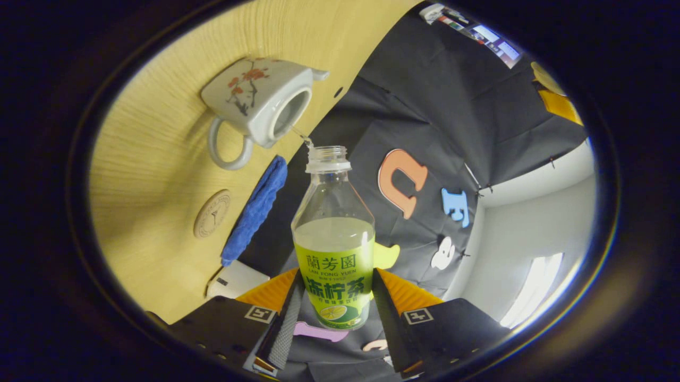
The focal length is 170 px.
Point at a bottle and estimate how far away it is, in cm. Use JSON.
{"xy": [333, 222], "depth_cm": 10.6}
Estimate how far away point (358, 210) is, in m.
0.113
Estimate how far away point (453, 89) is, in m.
0.550
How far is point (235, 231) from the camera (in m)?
0.334
